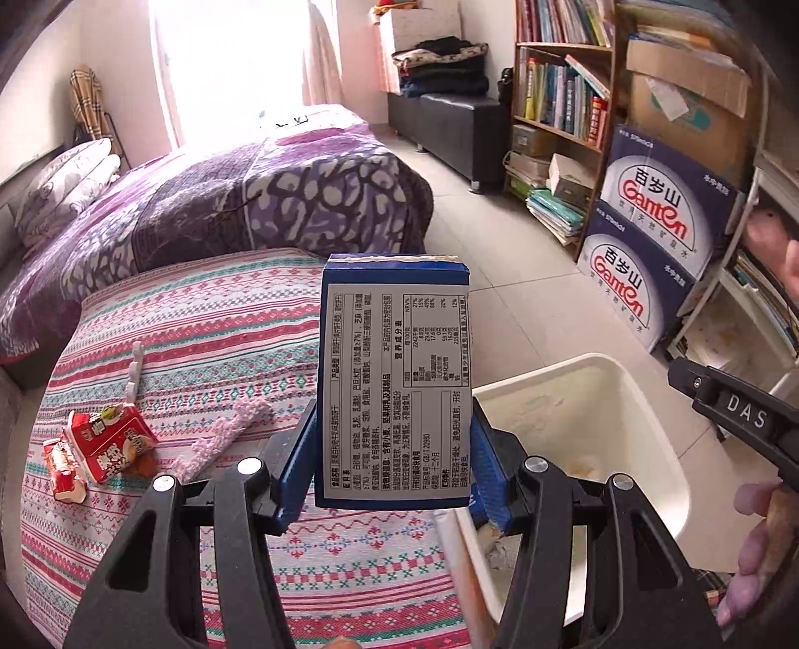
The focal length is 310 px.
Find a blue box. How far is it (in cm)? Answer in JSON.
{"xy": [395, 380], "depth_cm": 10.4}
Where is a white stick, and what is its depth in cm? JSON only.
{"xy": [134, 367], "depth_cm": 26.3}
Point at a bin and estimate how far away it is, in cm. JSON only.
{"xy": [644, 425], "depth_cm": 22.6}
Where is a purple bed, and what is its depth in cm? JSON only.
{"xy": [210, 200], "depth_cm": 43.9}
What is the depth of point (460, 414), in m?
0.103
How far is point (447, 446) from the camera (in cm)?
10.0
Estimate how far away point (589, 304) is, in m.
0.704
